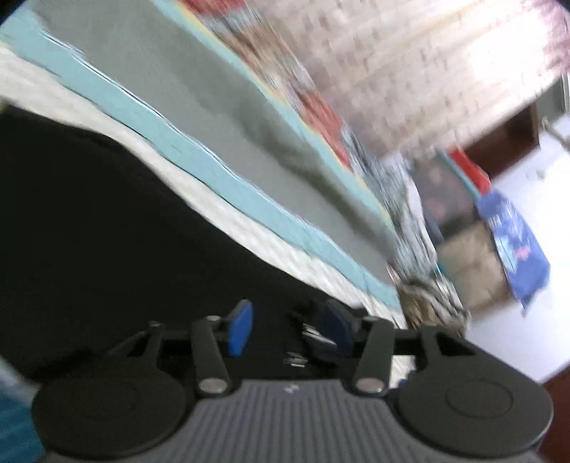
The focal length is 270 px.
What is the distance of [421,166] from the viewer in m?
1.286

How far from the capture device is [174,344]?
0.273ft

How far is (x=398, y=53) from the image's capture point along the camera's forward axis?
91.6 centimetres

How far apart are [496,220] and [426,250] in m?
0.347

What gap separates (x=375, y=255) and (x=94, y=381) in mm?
783

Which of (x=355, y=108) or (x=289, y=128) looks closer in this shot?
(x=289, y=128)

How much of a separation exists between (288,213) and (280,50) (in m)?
0.631

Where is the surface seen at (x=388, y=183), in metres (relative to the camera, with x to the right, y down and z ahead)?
(0.430, -0.265, 1.119)

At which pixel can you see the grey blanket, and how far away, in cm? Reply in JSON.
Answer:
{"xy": [221, 118], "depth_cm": 45.6}

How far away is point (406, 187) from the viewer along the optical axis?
1.145 meters

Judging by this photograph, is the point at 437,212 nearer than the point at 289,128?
No

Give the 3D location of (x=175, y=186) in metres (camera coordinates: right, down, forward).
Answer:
(-0.141, -0.068, 0.294)

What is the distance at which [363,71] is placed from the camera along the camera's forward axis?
997mm

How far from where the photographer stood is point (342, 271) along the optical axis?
0.528m

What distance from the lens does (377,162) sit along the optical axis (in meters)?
1.149

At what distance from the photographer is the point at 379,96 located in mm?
1096

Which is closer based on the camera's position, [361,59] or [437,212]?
[361,59]

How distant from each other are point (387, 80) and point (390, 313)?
1.051 meters
